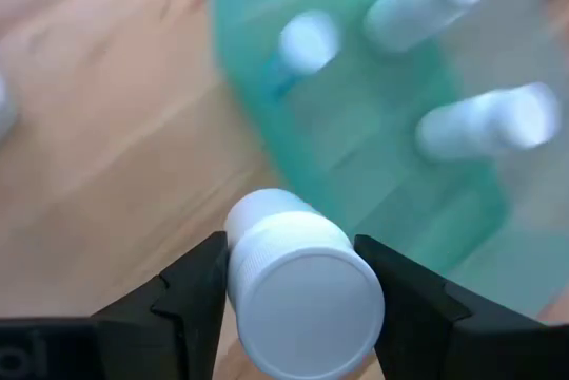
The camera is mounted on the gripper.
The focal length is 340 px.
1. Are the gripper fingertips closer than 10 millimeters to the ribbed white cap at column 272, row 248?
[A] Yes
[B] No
[B] No
